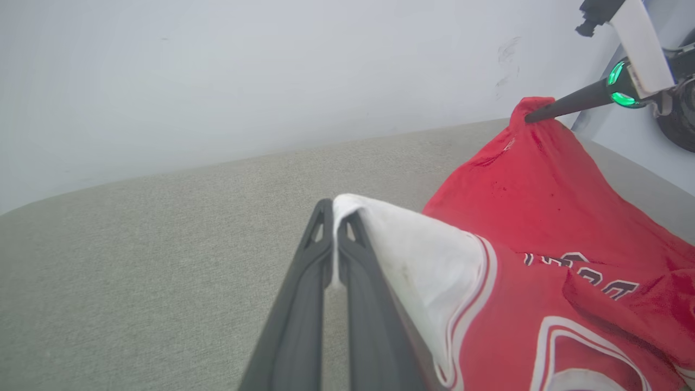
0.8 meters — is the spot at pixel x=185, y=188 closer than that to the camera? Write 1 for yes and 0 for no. 1
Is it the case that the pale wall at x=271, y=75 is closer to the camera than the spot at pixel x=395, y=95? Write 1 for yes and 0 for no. 1
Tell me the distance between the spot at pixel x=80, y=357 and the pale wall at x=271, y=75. approximately 521 millimeters
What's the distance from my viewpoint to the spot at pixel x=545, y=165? approximately 310 millimeters
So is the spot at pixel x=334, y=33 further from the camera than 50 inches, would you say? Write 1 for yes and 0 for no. 0
